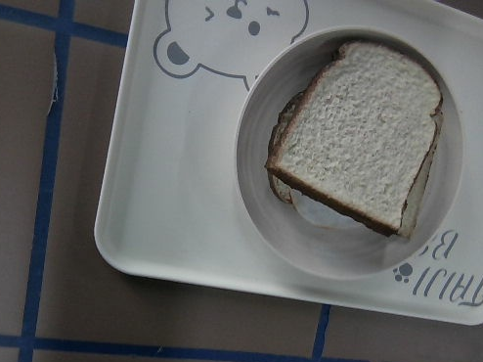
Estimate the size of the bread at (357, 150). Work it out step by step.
Real size: about 12.6 cm
Opposite edges: (331, 206), (405, 55)
Size in pixels = sqrt((405 - 331)^2 + (206 - 55)^2) = 168 px
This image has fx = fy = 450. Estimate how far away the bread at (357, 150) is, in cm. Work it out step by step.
Distance from the camera = focal length * real size / size in pixels = 450 * 12.6 / 168 = 33.8 cm
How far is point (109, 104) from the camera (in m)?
0.35
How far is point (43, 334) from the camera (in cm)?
36.6
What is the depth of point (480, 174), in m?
0.43
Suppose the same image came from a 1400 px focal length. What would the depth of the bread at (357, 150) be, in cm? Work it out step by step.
Distance from the camera = focal length * real size / size in pixels = 1400 * 12.6 / 168 = 105.0 cm
